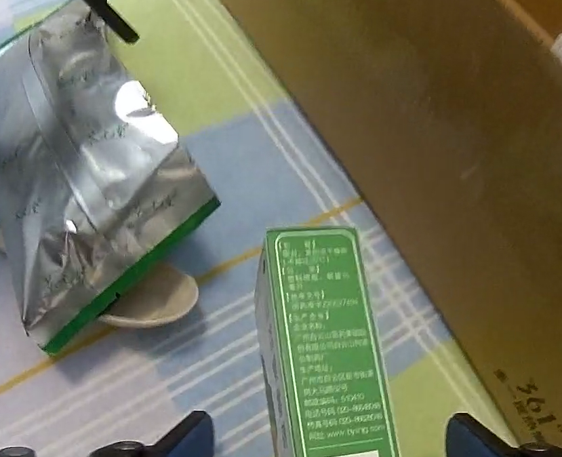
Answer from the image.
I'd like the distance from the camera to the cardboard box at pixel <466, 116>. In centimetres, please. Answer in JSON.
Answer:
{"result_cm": 13.5}
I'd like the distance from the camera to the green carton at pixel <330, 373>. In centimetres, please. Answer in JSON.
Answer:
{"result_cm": 13.0}
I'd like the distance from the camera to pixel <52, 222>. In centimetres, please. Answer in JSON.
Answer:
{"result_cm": 15.3}
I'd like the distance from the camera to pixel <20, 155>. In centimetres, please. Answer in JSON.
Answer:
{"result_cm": 16.6}
